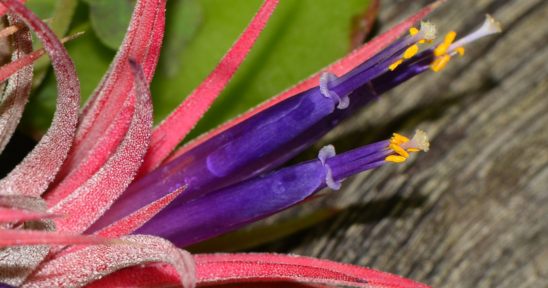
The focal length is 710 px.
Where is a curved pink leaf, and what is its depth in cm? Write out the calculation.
Position in the image: (113, 169)
Edges: (74, 233), (149, 92)
Span in the image = sqrt((149 - 74)^2 + (233 - 92)^2) = 160 px
Actual span: about 1.9 cm
Distance from the camera = focal length * actual span / span in the image = 710 * 1.9 / 160 = 8.4 cm
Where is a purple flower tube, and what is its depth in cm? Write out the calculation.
Position in the image: (256, 138)
Edges: (89, 231), (434, 34)
Span in the image = sqrt((434 - 89)^2 + (231 - 34)^2) = 397 px
Actual span: about 5.1 cm
Distance from the camera = focal length * actual span / span in the image = 710 * 5.1 / 397 = 9.1 cm
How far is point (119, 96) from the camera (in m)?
0.091
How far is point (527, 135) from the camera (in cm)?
13.0
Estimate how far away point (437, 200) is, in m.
0.126
